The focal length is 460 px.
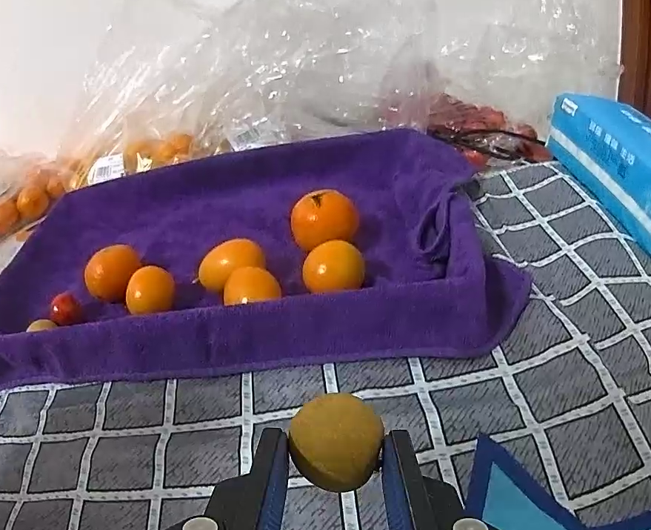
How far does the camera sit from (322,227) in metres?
0.27

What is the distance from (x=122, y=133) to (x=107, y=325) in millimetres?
296

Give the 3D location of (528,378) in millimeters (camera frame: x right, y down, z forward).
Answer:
(96, 51, 196)

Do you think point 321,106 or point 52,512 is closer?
point 52,512

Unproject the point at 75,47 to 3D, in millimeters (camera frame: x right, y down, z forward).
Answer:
(-298, -273, 446)

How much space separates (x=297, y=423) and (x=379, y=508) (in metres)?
0.07

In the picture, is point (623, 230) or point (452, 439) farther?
point (623, 230)

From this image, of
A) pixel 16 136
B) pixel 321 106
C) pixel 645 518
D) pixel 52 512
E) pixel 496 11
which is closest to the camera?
pixel 645 518

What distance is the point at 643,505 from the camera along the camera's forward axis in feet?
0.42

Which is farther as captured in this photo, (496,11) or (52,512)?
(496,11)

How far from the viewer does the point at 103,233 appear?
0.36 metres

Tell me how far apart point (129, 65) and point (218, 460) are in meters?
0.40

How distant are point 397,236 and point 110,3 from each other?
432 mm

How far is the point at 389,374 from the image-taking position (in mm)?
212

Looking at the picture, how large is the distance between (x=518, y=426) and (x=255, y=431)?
0.388ft

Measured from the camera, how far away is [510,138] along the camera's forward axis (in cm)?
38.6

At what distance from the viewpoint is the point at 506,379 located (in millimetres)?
199

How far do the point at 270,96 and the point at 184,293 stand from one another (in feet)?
0.66

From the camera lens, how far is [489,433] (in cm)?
17.6

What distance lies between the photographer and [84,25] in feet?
1.42

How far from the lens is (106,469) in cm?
18.6

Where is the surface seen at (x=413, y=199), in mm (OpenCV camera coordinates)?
(60, -46, 306)

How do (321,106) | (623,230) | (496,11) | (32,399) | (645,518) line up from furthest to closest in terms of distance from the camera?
(496,11)
(321,106)
(623,230)
(32,399)
(645,518)
